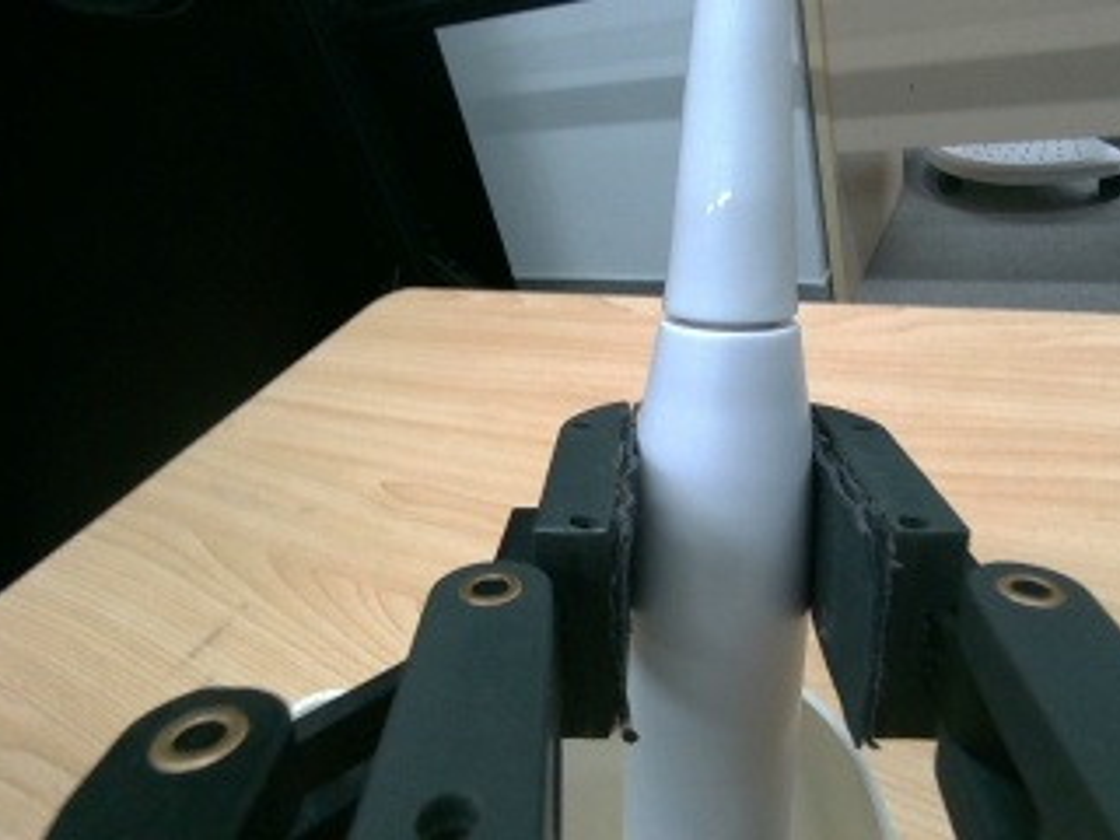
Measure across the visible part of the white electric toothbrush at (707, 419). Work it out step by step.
Actual span ≈ 2.1 cm
Edges: (638, 417), (810, 423)
Span in pixels = √((810 - 638)² + (423 - 417)²) = 172 px
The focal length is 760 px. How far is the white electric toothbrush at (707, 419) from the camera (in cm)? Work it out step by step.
Distance = focal length × actual span / span in pixels = 760 × 2.1 / 172 = 9.3 cm
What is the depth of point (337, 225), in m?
1.378
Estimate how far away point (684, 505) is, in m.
0.090
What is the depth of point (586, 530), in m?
0.073
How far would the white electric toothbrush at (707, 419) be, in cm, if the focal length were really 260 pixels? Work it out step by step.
Distance = focal length × actual span / span in pixels = 260 × 2.1 / 172 = 3.2 cm
